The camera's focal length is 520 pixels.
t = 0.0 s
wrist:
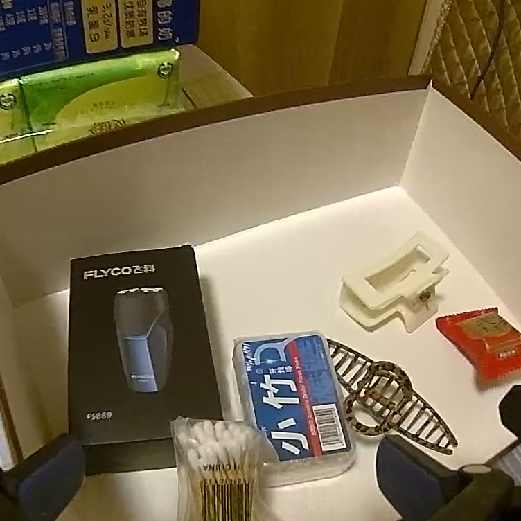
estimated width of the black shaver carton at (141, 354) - 0.078 m
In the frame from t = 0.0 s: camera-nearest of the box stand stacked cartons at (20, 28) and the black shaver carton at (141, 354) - the black shaver carton
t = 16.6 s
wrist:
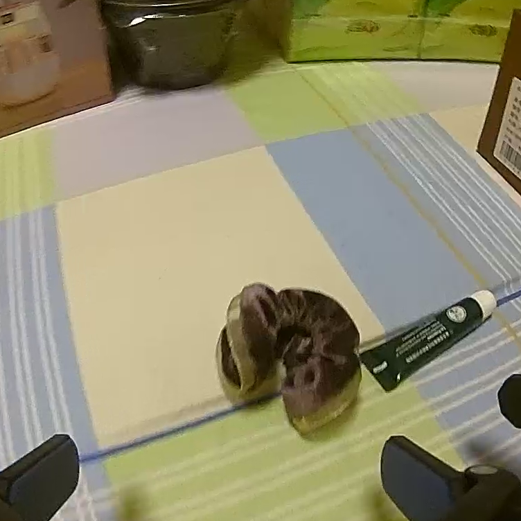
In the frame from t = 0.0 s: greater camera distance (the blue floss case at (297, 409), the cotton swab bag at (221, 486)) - the blue floss case
